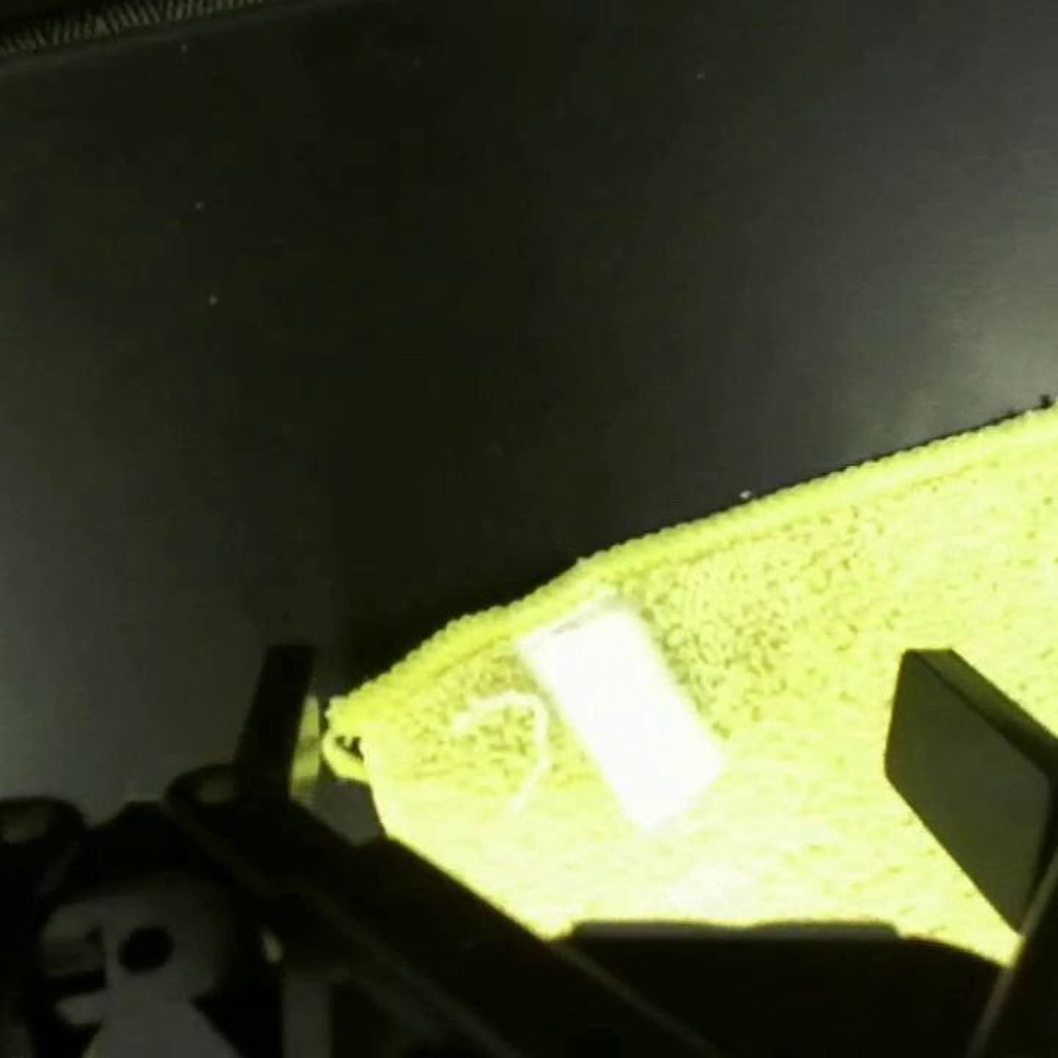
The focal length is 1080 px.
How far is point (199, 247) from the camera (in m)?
0.163
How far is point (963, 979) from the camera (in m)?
0.090
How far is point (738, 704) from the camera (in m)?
0.181
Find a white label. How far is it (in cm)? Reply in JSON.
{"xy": [592, 656], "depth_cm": 17.8}
